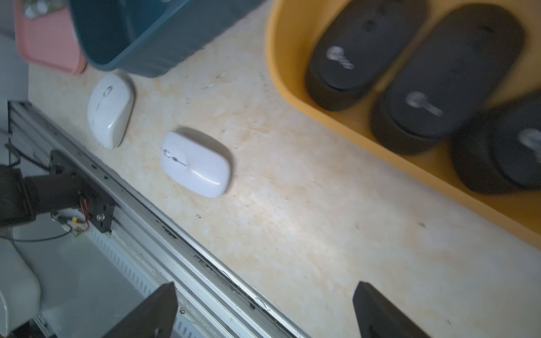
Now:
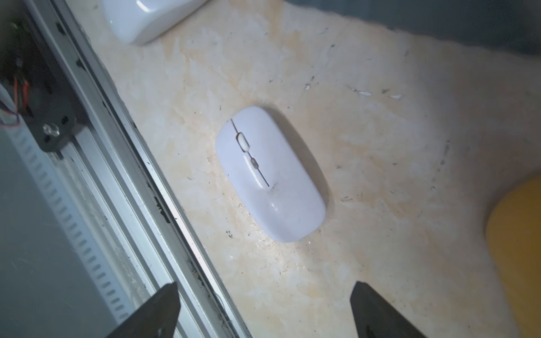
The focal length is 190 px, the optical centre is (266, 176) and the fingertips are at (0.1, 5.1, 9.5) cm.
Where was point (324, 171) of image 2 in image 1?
[218, 139]
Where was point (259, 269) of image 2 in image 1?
[223, 227]
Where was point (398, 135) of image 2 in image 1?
[237, 91]
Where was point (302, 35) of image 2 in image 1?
[172, 84]
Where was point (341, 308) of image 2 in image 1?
[280, 218]
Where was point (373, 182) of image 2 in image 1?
[243, 124]
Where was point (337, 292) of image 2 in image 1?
[270, 209]
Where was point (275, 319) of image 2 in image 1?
[251, 258]
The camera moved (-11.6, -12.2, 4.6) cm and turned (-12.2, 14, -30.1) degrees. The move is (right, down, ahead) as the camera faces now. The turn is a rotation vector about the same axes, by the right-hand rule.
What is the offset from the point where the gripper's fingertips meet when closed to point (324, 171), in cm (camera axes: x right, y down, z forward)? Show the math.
Match in image 1: (218, 139)
Lens distortion: small
Corrected for the turn = (218, 139) rotated by (12.2, -14, 30.1) degrees = (202, 54)
Parallax in x = 202 - 324 = -122 px
Pixels from centre = 202 - 266 = -64 px
Depth = (focal length · move right - pixels from centre · move ahead) / parallax = (190 · (-11.6) - (-64) · 4.6) / (-122) = (-2204 - (-294.4)) / (-122) = -1909.6 / (-122) = 15.7 cm
Right of the camera = (x - centre x) · depth / focal length = (324 - 266) · 15.7 / 190 = 4.8 cm
Down from the camera = (y - centre y) · depth / focal length = (171 - 176) · 15.7 / 190 = -0.4 cm
From the fingertips = (right, down, depth) - fingertips = (4.8, -0.4, 15.7) - (0.1, 5.1, 9.5) = (4.7, -5.5, 6.2) cm
Is that point where the fingertips would close? no
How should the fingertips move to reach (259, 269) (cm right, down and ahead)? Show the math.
Match in image 1: (223, 227)
Lens distortion: small
Corrected for the turn = (223, 227) rotated by (12.2, -14, 30.1) degrees = (162, 147)
Parallax in y = 147 - 269 = -122 px
Pixels from centre = 147 - 176 = -29 px
Depth = (focal length · move down - pixels from centre · move ahead) / parallax = (190 · (-12.2) - (-29) · 4.6) / (-122) = (-2318 - (-133.4)) / (-122) = -2184.6 / (-122) = 17.9 cm
Right of the camera ≈ -0.7 cm
Down from the camera ≈ 8.2 cm
From the fingertips = (right, down, depth) - fingertips = (-0.7, 8.2, 17.9) - (0.1, 5.1, 9.5) = (-0.8, 3.1, 8.4) cm
Is that point where the fingertips would close? no
